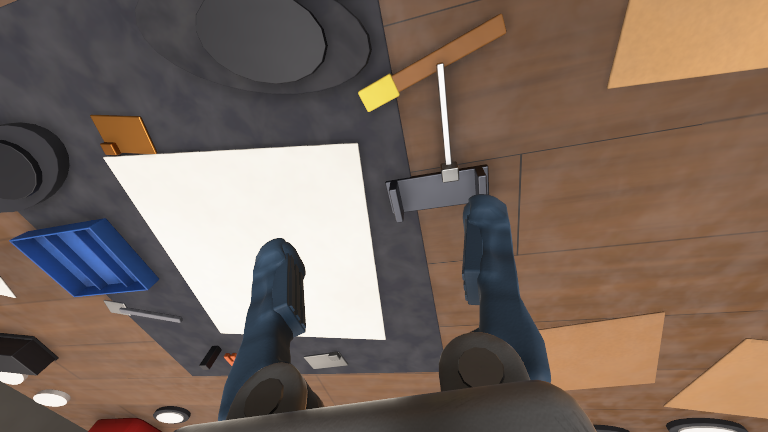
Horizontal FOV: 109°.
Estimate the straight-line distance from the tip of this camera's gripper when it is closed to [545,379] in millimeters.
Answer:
79

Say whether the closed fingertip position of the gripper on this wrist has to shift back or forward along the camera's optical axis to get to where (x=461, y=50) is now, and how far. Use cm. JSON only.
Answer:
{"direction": "forward", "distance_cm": 15.0}

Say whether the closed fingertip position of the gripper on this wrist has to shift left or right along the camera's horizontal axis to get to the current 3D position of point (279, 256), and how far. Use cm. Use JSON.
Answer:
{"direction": "left", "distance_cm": 4.0}

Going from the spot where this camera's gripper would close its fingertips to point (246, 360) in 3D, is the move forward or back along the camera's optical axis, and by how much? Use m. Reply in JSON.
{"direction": "back", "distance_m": 0.046}

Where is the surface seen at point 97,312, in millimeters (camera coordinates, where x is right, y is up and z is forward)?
(-637, -214, 612)

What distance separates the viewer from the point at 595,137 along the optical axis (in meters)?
0.312

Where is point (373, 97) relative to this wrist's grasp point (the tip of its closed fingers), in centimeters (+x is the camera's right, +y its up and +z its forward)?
(-0.9, 13.8, 17.7)

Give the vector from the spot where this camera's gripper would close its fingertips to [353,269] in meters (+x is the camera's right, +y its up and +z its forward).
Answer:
(-0.048, -0.078, 0.327)

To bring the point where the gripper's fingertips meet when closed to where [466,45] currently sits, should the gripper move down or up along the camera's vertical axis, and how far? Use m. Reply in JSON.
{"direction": "up", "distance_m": 0.176}

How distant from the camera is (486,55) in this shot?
0.281 m

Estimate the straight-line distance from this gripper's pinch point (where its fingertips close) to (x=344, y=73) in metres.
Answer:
0.228

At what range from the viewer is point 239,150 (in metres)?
0.353

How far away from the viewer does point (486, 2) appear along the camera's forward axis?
258mm

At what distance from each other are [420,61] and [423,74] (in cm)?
1.2

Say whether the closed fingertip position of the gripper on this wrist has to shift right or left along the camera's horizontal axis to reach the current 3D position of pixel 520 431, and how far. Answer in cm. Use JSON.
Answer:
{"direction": "right", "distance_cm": 2.0}

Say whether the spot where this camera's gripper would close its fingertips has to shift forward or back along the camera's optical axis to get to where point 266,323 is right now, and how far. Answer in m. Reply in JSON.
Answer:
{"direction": "back", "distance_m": 0.036}

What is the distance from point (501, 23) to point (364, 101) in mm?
149

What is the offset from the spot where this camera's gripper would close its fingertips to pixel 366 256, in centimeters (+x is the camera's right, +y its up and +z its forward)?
(-2.5, -5.4, 30.9)

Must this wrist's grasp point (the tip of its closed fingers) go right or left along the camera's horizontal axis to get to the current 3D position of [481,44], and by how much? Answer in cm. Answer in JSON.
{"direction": "right", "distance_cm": 9.7}
